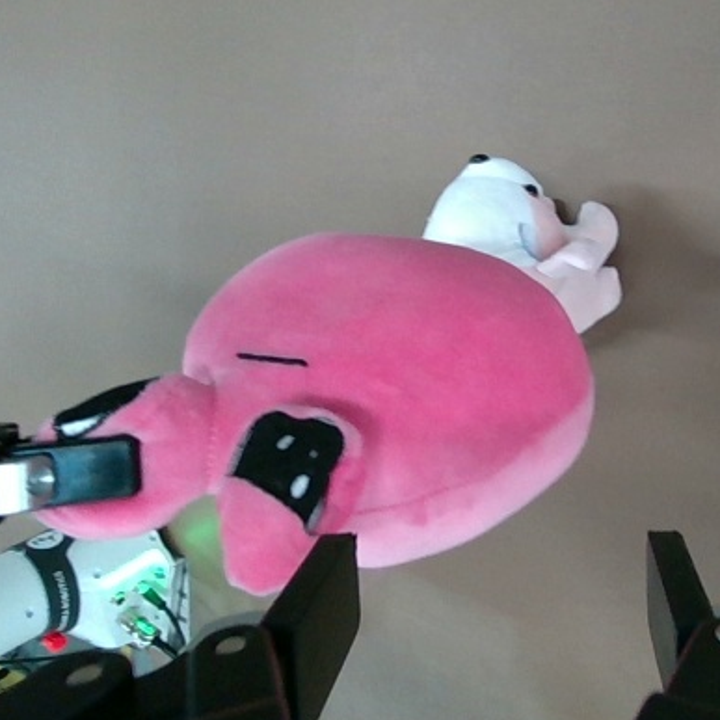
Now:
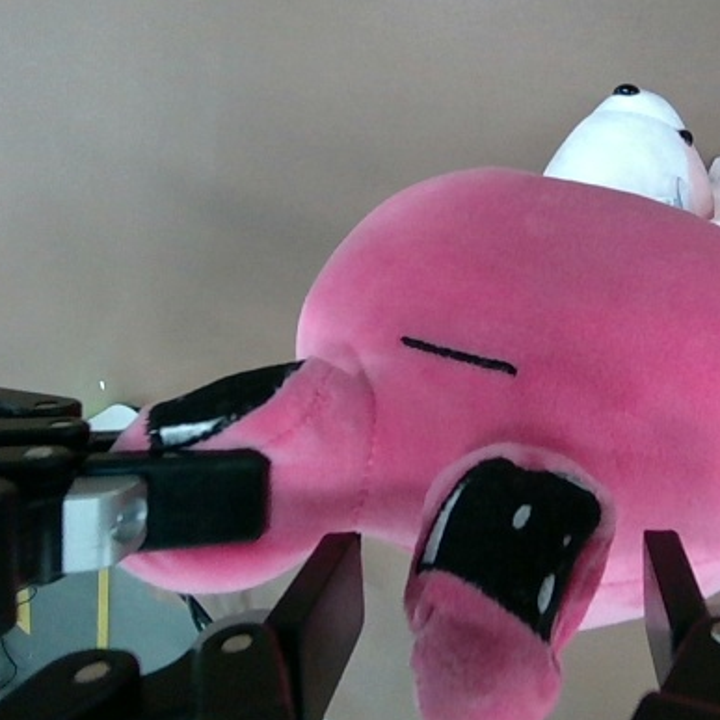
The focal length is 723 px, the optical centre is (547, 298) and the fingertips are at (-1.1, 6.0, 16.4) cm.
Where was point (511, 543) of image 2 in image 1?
[274, 457]
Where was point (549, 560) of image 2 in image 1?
[300, 466]
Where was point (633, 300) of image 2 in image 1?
[389, 309]
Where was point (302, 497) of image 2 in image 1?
[164, 464]
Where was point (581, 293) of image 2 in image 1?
[354, 308]
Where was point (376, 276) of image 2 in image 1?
[222, 316]
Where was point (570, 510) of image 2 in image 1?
[319, 438]
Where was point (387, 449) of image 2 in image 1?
[224, 428]
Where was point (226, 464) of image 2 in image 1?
[106, 443]
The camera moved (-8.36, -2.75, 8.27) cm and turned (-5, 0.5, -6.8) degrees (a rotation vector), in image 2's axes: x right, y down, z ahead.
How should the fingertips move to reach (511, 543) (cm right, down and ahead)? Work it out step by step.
In image 1: (274, 457)
Lens distortion: small
Corrected for the turn = (274, 457) rotated by (5, -0.5, 6.8) degrees = (257, 359)
Shift in x = 257 - 511 = -254 px
Pixels from centre = 257 - 547 = -290 px
Depth = (focal length · move right - pixels from centre · move ahead) / shift = (723 · (-8.36) - (-290) · 8.27) / (-254) = (-6044.28 - (-2398.3)) / (-254) = -3645.98 / (-254) = 14.4 cm
Right of the camera = (x - centre x) · depth / focal length = (511 - 547) · 14.4 / 723 = -0.7 cm
Down from the camera = (y - centre y) · depth / focal length = (543 - 298) · 14.4 / 723 = 4.9 cm
From the fingertips = (right, down, depth) - fingertips = (-0.7, 4.9, 14.4) - (-1.1, 6.0, 16.4) = (0.4, -1.1, -2.0) cm
If I closed now, would that point be between the fingertips? maybe
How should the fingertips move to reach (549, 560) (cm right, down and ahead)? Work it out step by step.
In image 1: (300, 466)
Lens distortion: small
Corrected for the turn = (300, 466) rotated by (5, -0.5, 6.8) degrees = (282, 371)
Shift in x = 282 - 549 = -267 px
Pixels from centre = 282 - 547 = -265 px
Depth = (focal length · move right - pixels from centre · move ahead) / shift = (723 · (-8.36) - (-265) · 8.27) / (-267) = (-6044.28 - (-2191.55)) / (-267) = -3852.73 / (-267) = 14.4 cm
Right of the camera = (x - centre x) · depth / focal length = (549 - 547) · 14.4 / 723 = 0.0 cm
Down from the camera = (y - centre y) · depth / focal length = (560 - 298) · 14.4 / 723 = 5.2 cm
From the fingertips = (right, down, depth) - fingertips = (0.0, 5.2, 14.4) - (-1.1, 6.0, 16.4) = (1.1, -0.8, -2.0) cm
If I closed now, would that point be between the fingertips? yes
